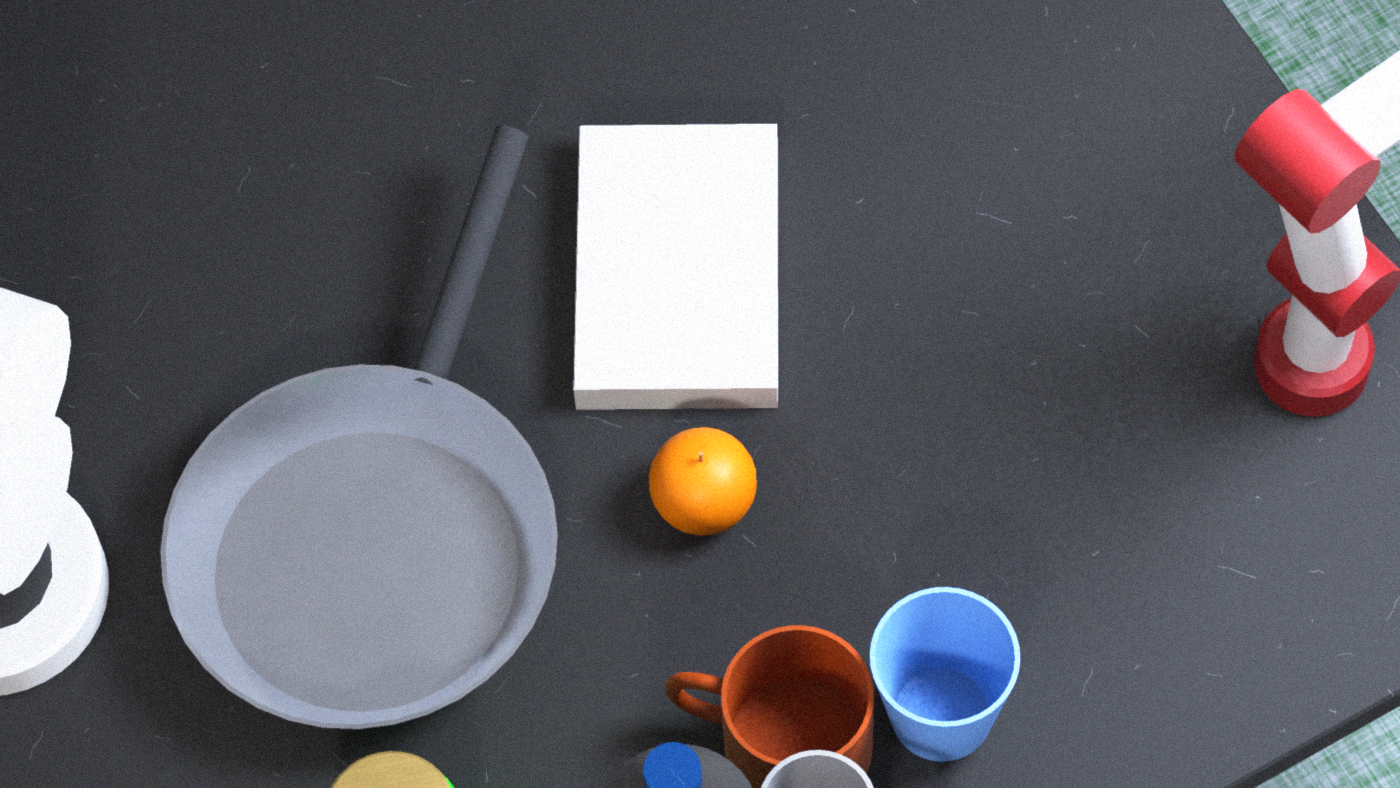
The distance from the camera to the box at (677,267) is 8.3 ft.
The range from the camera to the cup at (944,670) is 8.0 ft.
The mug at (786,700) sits 8.0 ft from the camera.
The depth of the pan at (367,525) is 8.2 ft.
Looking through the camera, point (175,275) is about 8.5 ft away.
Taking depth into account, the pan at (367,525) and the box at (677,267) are 0.8 ft apart.
